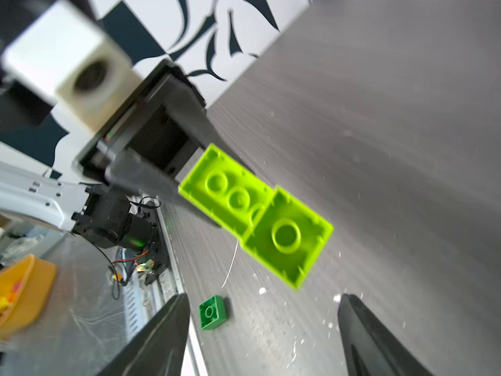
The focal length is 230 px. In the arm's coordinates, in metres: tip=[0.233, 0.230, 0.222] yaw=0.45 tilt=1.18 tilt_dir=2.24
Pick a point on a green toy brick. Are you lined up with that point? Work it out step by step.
Green toy brick: pixel (225, 191)
Spot straight below the gripper: (362, 343)
Offset right in the picture: about -0.024 m
Offset up in the picture: about 0.056 m
Picture right, in the arm's axes = (cos(yaw), sin(yaw)) = (cos(0.45), sin(0.45)) = (0.900, 0.435)
Picture up, in the arm's axes = (-sin(yaw), cos(yaw)) = (-0.435, 0.900)
Move = offset right * picture right + offset up * picture up = -0.024 * (0.900, 0.435) + 0.056 * (-0.435, 0.900) = (-0.046, 0.040) m
New position = tip + move = (0.233, 0.230) + (-0.046, 0.040) = (0.187, 0.270) m
Length of the move = sqrt((-0.046)^2 + 0.040^2) = 0.061 m
Lined up (within 0.02 m)? 0.061 >= 0.02, so no
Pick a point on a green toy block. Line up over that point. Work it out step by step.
Green toy block: pixel (285, 241)
Spot straight below the gripper: (362, 343)
Offset right in the picture: about 0.003 m
Offset up in the picture: about 0.030 m
Picture right, in the arm's axes = (cos(yaw), sin(yaw)) = (cos(0.45), sin(0.45)) = (0.900, 0.435)
Picture up, in the arm's axes = (-sin(yaw), cos(yaw)) = (-0.435, 0.900)
Move = offset right * picture right + offset up * picture up = 0.003 * (0.900, 0.435) + 0.030 * (-0.435, 0.900) = (-0.010, 0.028) m
New position = tip + move = (0.233, 0.230) + (-0.010, 0.028) = (0.223, 0.258) m
Length of the move = sqrt((-0.010)^2 + 0.028^2) = 0.030 m
Lined up before the move (within 0.02 m)? 0.030 >= 0.02, so no
